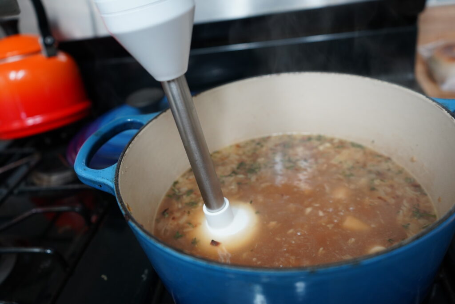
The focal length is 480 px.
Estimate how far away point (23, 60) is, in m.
0.590
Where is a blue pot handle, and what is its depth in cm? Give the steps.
Location: (96, 143)
Endpoints: (84, 183), (134, 115)
Apparent size = sqrt((134 - 84)^2 + (183 - 115)^2) = 84 px
True size ≈ 7.5 cm
Depth = focal length * true size / apparent size = 480 * 7.5 / 84 = 42.9 cm
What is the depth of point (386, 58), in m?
0.659
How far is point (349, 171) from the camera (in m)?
0.527
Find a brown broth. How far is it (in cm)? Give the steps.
Location: (301, 203)
Endpoints: (160, 207), (429, 198)
Apparent size = sqrt((429 - 160)^2 + (207 - 198)^2) = 269 px
True size ≈ 27.1 cm
Depth = focal length * true size / apparent size = 480 * 27.1 / 269 = 48.4 cm
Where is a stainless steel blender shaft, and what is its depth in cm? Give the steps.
Location: (193, 141)
Endpoints: (173, 80), (217, 210)
Apparent size = sqrt((217 - 173)^2 + (210 - 80)^2) = 137 px
True size ≈ 10.6 cm
Depth = focal length * true size / apparent size = 480 * 10.6 / 137 = 37.1 cm
